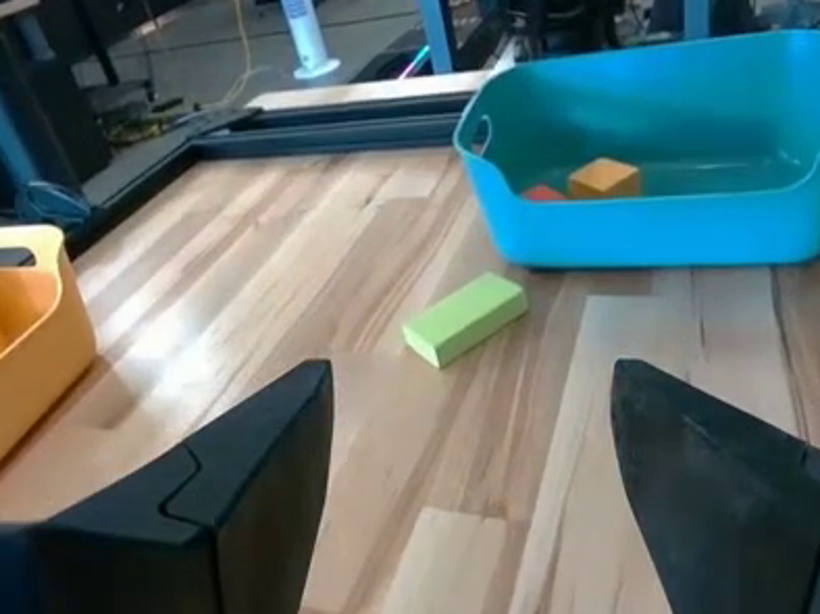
Suppose the camera were aimed squarely at the orange block at (606, 177). Which way, right or left, should it pan to center the green block at (452, 325)? left
A list of the two items meant to run from right to left was accidentally written left to right. Which item heads that mistaken list, the green block at (452, 325) or the orange block at (606, 177)? the green block
Looking from the bottom of the picture upward, is the green block at (452, 325) seen later than the orange block at (606, 177)? no
Were the teal tray at (739, 115) exchanged with an item placed at the very middle of the picture, in which direction, left or right, would the item be carried? right
